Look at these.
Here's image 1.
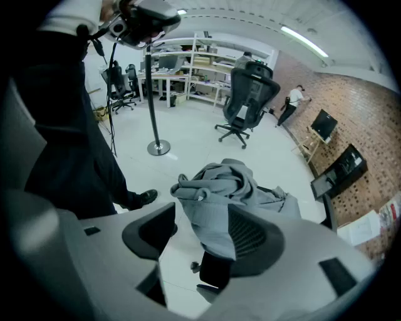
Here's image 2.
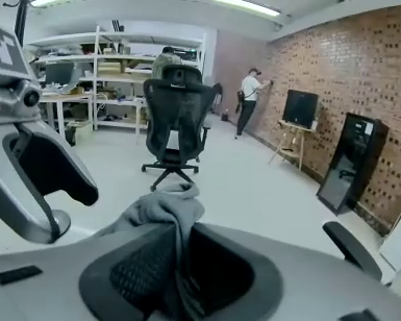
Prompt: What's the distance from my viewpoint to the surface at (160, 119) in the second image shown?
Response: 1.18 meters.

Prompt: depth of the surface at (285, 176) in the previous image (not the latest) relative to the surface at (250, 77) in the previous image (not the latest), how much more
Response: 0.48 meters.

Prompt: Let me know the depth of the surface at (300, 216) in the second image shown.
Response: 1.45 meters.

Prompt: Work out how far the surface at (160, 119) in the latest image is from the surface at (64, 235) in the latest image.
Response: 1.09 meters.

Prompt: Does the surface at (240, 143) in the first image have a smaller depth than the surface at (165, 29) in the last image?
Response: Yes.

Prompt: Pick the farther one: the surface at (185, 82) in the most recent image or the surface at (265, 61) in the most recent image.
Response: The surface at (265, 61) in the most recent image.

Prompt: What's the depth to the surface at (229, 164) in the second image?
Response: 2.32 meters.

